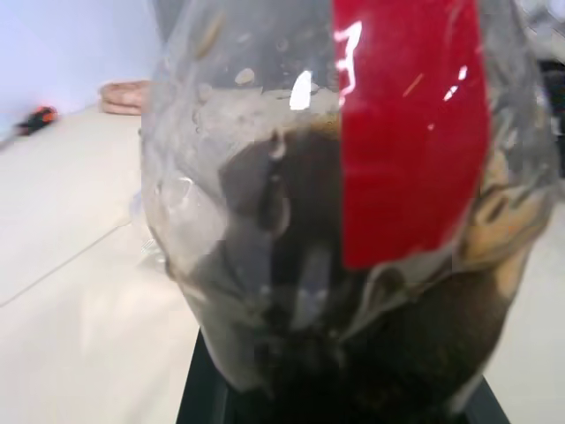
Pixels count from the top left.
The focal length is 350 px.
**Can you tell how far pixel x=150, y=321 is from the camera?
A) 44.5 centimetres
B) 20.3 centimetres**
B) 20.3 centimetres

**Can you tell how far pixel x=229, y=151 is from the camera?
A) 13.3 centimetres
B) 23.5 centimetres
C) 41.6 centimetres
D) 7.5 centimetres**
A) 13.3 centimetres

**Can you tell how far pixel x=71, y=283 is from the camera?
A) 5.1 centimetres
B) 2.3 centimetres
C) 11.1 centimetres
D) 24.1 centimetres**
D) 24.1 centimetres

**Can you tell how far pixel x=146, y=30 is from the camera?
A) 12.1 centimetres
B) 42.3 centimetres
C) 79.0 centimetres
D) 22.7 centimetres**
C) 79.0 centimetres

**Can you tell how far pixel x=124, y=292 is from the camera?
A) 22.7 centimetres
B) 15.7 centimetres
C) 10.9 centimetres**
A) 22.7 centimetres

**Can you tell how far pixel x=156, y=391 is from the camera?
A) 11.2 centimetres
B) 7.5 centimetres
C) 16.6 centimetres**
C) 16.6 centimetres

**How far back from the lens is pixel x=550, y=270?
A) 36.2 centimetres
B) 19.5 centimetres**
B) 19.5 centimetres

